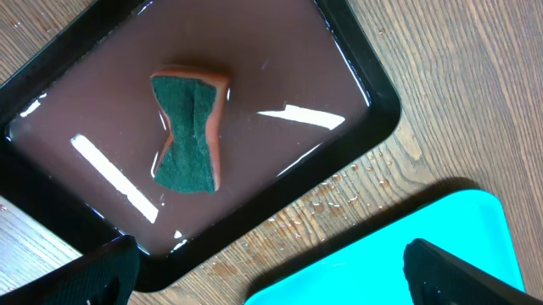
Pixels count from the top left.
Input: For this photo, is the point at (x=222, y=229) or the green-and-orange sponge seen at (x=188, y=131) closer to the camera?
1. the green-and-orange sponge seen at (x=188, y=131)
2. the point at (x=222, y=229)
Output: 1
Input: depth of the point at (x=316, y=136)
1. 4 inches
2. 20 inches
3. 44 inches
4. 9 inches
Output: 4
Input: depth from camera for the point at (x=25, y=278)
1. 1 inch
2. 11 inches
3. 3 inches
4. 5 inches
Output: 2
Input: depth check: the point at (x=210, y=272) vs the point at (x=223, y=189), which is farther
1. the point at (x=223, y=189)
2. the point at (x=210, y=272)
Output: 2
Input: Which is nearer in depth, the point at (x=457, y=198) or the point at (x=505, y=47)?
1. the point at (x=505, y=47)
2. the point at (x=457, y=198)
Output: 1
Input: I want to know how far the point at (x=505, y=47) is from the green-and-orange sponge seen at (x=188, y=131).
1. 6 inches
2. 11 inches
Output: 2
